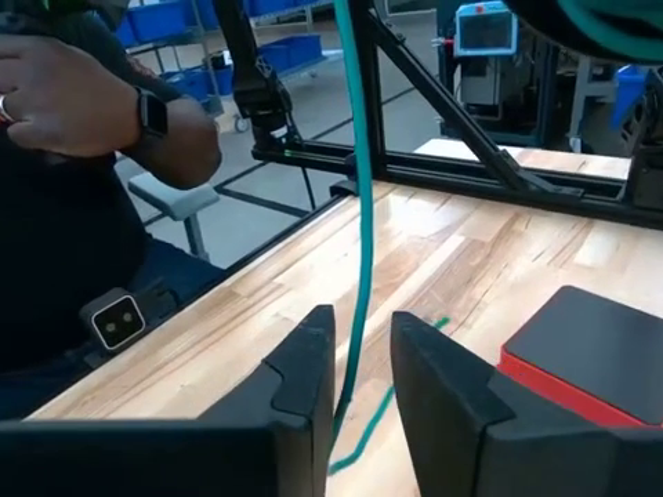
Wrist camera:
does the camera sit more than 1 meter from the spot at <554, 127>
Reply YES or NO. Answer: YES
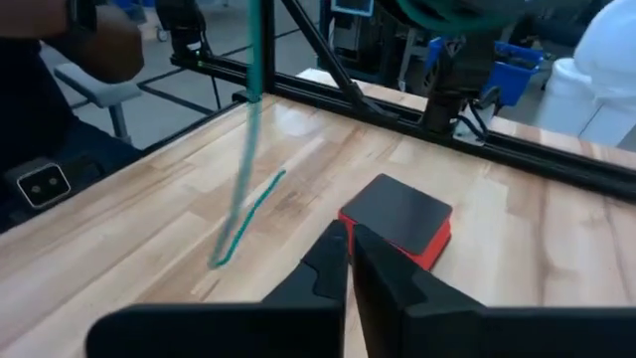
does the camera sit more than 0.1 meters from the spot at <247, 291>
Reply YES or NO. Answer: YES
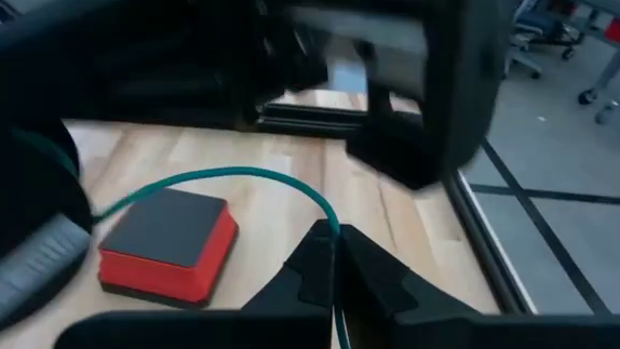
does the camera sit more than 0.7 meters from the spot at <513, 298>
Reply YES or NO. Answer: NO
